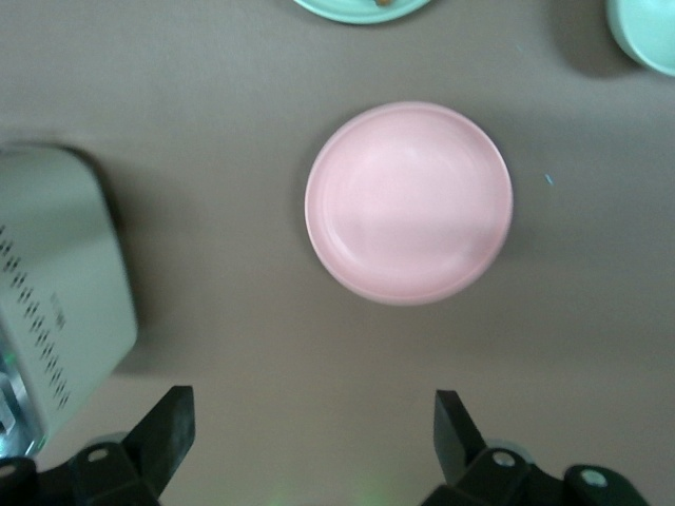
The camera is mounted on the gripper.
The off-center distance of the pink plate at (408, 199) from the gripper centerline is seventy-eight millimetres right.
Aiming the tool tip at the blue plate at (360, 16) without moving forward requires twenty-six millimetres right and two hundred forty-eight millimetres up.
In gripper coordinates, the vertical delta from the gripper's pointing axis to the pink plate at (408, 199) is ninety-eight millimetres up.
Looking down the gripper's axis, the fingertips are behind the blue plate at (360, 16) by one hundred ninety-eight millimetres.
